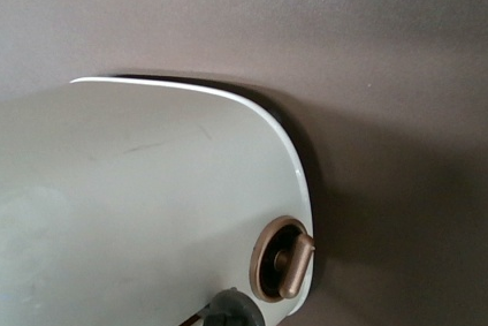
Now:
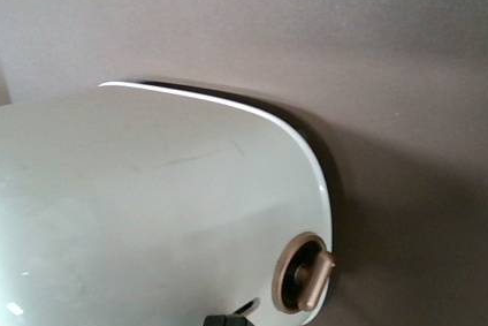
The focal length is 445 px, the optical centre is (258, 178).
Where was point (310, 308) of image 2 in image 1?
[292, 295]
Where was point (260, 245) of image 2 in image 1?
[234, 232]
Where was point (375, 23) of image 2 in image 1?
out of view
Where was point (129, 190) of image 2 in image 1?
[88, 182]
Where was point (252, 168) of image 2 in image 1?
[221, 153]
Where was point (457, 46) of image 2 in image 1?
[424, 9]
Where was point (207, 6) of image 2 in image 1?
out of view
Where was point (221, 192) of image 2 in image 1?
[188, 179]
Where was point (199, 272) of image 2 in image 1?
[168, 263]
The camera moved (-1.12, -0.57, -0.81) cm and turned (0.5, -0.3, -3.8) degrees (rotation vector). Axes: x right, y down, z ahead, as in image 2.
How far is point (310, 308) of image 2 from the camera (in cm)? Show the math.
Same point in image 1: (292, 295)
Lens distortion: small
Corrected for the turn = (292, 295) rotated by (-0.5, 0.3, 3.8) degrees = (286, 301)
Shift in x = 286 - 310 = -24 px
Pixels from centre = 286 - 258 = 28 px
Depth = (focal length * move right - pixels from centre * move ahead) / shift = (445 * (-1.12) - 28 * (-0.81)) / (-24) = (-498.4 - (-22.68)) / (-24) = -475.72 / (-24) = 19.8 cm
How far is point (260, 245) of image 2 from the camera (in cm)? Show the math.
Same point in image 1: (234, 232)
Lens distortion: small
Corrected for the turn = (234, 232) rotated by (-0.5, 0.3, 3.8) degrees = (233, 234)
Shift in x = 233 - 260 = -27 px
Pixels from centre = 233 - 258 = -25 px
Depth = (focal length * move right - pixels from centre * move ahead) / shift = (445 * (-1.12) - (-25) * (-0.81)) / (-27) = (-498.4 - 20.25) / (-27) = -518.65 / (-27) = 19.2 cm
